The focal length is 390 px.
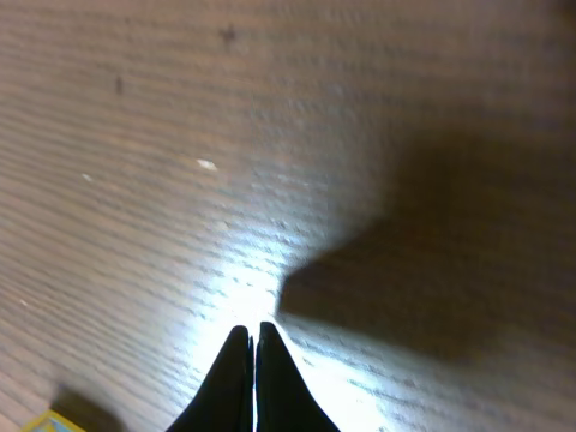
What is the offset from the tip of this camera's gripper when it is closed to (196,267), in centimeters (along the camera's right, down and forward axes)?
(-1.7, -1.9, 1.9)

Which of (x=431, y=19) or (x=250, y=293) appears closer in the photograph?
(x=431, y=19)

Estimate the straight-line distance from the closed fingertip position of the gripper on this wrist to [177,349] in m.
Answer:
0.04

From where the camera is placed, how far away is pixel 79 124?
0.12 metres

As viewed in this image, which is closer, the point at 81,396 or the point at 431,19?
the point at 431,19

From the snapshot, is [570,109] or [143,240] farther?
[143,240]

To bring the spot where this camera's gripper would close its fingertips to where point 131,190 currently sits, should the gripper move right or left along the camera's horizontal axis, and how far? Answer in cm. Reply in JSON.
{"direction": "left", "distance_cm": 3.8}

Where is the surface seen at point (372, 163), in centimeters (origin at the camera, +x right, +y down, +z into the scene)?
(2.0, -1.3, 9.6)

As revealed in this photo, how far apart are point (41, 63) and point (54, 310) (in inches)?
3.34

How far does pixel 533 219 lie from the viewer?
3.53 inches

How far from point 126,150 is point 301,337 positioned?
7.5cm

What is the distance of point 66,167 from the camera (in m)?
0.12

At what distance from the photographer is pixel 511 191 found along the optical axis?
0.296 ft

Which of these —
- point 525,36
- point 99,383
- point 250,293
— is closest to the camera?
point 525,36

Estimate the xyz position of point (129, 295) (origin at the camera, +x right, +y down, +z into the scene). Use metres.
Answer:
(-0.051, 0.026, 0.121)

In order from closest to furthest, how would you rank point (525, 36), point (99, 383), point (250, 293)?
point (525, 36)
point (250, 293)
point (99, 383)

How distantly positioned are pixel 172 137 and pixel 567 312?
105 millimetres

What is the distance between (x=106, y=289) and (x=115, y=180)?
37 millimetres

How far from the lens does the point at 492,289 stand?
94mm

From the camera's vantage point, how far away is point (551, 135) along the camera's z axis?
0.09 metres

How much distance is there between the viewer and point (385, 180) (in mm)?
96

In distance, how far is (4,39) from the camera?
12.1 cm

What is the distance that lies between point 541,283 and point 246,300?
71 millimetres

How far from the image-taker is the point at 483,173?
9.1cm

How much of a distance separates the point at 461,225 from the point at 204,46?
0.259 ft

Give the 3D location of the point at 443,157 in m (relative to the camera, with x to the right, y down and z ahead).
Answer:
(0.035, -0.013, 0.093)

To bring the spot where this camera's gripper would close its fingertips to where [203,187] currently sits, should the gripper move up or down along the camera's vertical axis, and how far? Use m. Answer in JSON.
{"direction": "up", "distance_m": 0.042}
